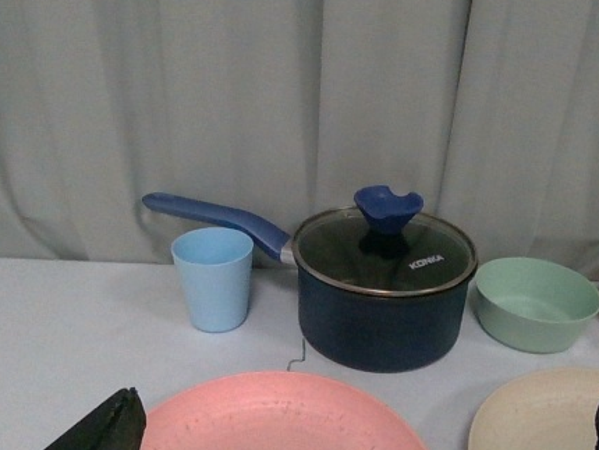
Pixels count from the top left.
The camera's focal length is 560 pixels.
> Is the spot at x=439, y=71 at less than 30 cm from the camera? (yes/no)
No
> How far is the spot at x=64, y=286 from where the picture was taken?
62.6 cm
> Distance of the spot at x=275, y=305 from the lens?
59.5 cm
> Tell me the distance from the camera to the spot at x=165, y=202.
58.5 cm
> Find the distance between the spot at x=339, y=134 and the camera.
55.3 cm
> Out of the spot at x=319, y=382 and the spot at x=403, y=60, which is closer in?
The spot at x=319, y=382
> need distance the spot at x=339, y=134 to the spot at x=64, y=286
34.9 cm
